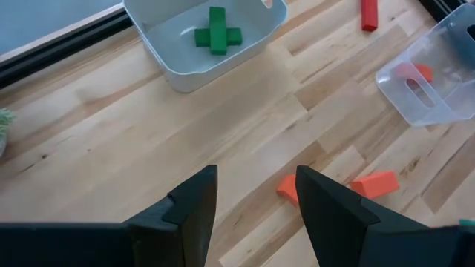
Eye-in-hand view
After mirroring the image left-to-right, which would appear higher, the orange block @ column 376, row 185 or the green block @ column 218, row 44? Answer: The green block.
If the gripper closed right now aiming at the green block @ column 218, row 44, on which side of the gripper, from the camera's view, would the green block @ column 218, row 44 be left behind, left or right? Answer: Left.
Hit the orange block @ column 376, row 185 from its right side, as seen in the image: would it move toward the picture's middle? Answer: Yes.
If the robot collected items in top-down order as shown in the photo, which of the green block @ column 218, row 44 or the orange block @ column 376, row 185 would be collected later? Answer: The orange block.
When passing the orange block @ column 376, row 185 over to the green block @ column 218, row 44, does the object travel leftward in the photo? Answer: Yes.
